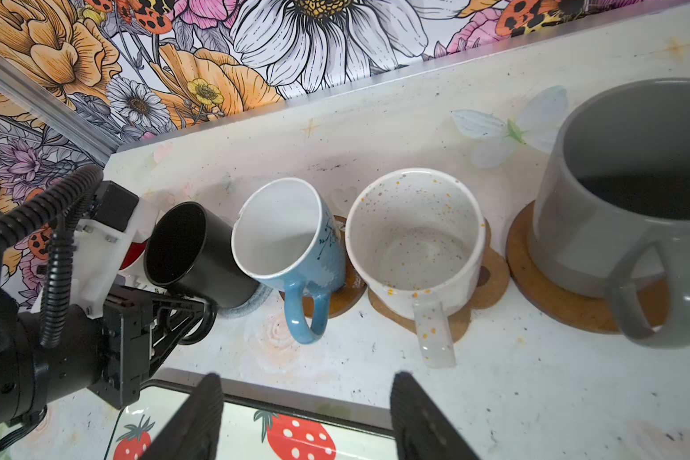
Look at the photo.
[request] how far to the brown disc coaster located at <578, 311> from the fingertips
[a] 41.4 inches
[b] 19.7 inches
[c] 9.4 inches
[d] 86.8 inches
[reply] [c]
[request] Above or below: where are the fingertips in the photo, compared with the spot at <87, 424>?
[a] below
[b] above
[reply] [b]
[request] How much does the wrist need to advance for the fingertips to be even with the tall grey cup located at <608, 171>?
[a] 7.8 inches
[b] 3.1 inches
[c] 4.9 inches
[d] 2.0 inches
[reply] [c]
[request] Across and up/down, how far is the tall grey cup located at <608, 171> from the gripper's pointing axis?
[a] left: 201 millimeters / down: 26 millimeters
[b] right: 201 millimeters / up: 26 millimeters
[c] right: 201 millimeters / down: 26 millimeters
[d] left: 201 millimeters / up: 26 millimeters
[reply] [b]
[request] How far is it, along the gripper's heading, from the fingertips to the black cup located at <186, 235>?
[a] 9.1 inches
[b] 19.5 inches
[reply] [a]
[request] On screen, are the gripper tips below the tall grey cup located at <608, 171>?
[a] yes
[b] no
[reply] [a]
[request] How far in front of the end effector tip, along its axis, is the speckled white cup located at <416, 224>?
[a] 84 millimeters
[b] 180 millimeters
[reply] [b]
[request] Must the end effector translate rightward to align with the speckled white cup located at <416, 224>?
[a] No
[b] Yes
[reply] [b]
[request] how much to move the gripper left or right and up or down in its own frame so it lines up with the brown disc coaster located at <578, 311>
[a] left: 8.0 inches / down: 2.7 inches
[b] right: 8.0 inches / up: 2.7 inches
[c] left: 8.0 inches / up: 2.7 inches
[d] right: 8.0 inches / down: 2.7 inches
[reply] [d]
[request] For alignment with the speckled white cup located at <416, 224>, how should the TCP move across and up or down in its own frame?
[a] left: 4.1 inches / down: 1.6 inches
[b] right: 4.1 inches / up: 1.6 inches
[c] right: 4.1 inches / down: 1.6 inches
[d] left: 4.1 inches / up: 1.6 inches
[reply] [c]
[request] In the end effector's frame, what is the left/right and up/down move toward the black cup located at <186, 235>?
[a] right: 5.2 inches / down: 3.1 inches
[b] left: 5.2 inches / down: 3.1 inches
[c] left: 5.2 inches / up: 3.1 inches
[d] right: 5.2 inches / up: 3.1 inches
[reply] [b]
